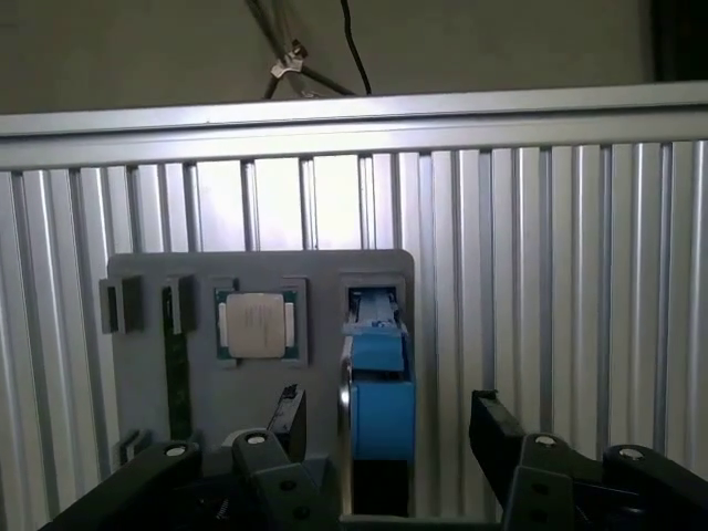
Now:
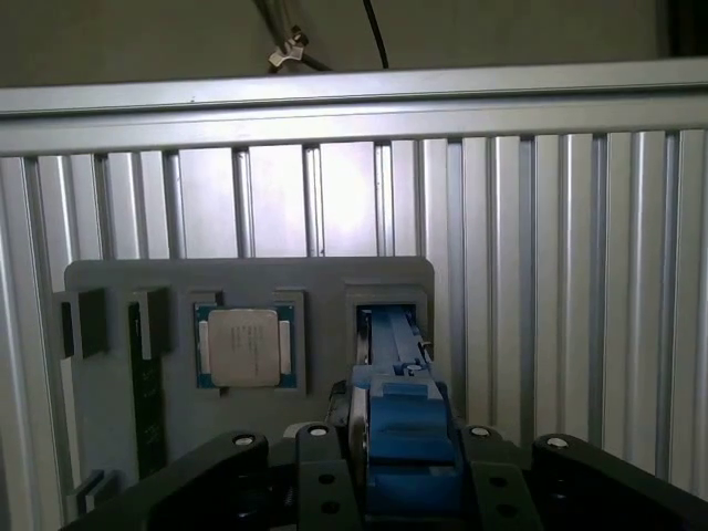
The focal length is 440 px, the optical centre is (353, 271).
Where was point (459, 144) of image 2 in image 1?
[429, 156]
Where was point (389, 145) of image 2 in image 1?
[371, 157]
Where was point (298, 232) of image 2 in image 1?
[295, 230]
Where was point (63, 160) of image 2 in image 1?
[101, 171]
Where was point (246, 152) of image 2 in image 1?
[252, 163]
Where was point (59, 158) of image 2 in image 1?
[97, 169]
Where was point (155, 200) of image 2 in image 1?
[176, 204]
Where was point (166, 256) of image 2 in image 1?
[186, 250]
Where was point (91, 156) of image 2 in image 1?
[124, 167]
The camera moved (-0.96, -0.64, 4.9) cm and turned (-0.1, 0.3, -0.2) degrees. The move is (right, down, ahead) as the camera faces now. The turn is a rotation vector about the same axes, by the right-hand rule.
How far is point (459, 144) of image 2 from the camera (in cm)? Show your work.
Match in image 1: (429, 156)
Lens distortion: small
With the camera's turn undone = (429, 156) rotated by (0.1, -0.3, 0.2) degrees = (427, 156)
Parallax in x = 427 - 459 = -32 px
Pixels from centre = 427 - 353 = 74 px
Depth = (focal length × move right - pixels from centre × move ahead) / parallax = (440 × (-0.96) - 74 × 4.9) / (-32) = (-422.4 - 362.6) / (-32) = -785 / (-32) = 24.5 cm
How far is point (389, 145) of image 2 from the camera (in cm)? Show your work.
Match in image 1: (371, 157)
Lens distortion: small
With the camera's turn undone = (371, 157) rotated by (0.1, -0.3, 0.2) degrees = (369, 156)
Parallax in x = 369 - 389 = -20 px
Pixels from centre = 369 - 353 = 16 px
Depth = (focal length × move right - pixels from centre × move ahead) / parallax = (440 × (-0.96) - 16 × 4.9) / (-20) = (-422.4 - 78.4) / (-20) = -500.8 / (-20) = 25.0 cm
